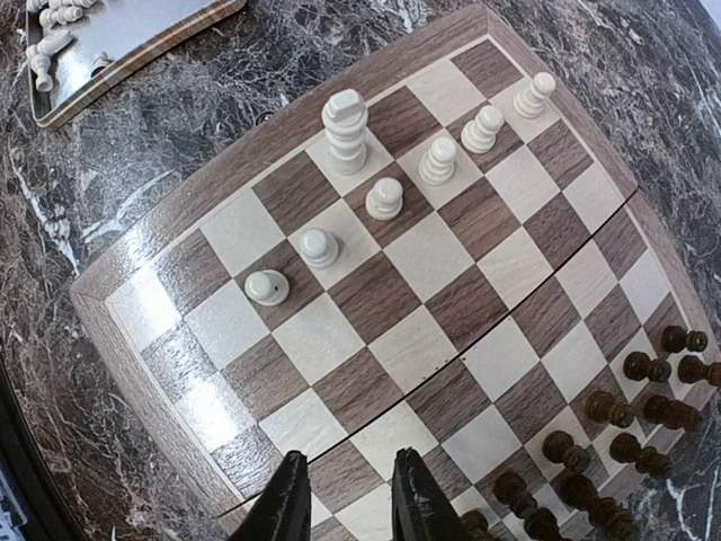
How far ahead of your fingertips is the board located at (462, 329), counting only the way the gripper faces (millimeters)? 77 millimetres
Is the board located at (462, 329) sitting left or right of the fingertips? right
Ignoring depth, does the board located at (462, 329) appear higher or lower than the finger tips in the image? higher
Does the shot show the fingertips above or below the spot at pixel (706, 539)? above
